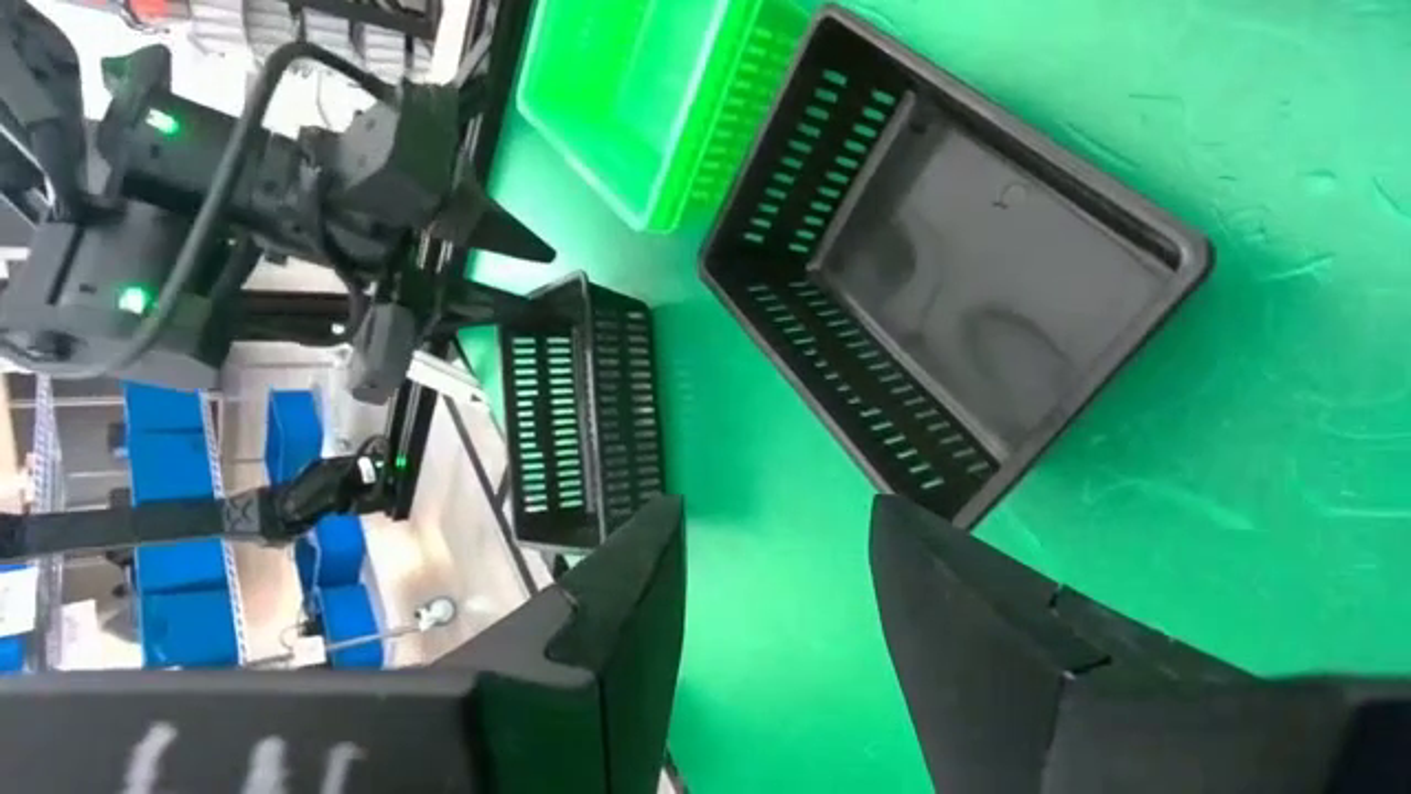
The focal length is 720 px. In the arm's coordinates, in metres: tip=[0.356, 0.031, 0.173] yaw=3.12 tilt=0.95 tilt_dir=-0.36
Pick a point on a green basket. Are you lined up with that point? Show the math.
Green basket: at (653, 73)
Going straight down, the gripper lands at: (1204, 437)
Gap right in the picture: about -0.269 m
Gap up in the picture: about 0.178 m
Picture right, in the arm's axes = (cos(yaw), sin(yaw)) = (cos(3.12), sin(3.12)) = (-1.000, 0.022)
Picture up, in the arm's axes = (-sin(yaw), cos(yaw)) = (-0.022, -1.000)
Move = gap right * picture right + gap up * picture up = -0.269 * (-1.000, 0.022) + 0.178 * (-0.022, -1.000) = (0.265, -0.184) m
Target = tip + move = (0.356, 0.031) + (0.265, -0.184) = (0.621, -0.153) m
Length of the move = sqrt(0.265^2 + (-0.184)^2) = 0.323 m
Lined up (within 0.02 m)? 0.323 >= 0.02, so no
